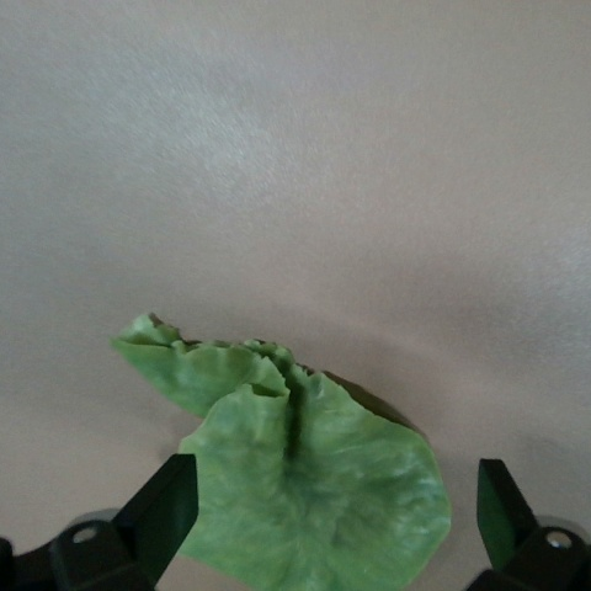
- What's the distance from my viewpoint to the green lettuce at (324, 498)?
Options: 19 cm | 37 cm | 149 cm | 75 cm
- 19 cm
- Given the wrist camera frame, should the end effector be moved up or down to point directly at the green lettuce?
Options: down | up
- down
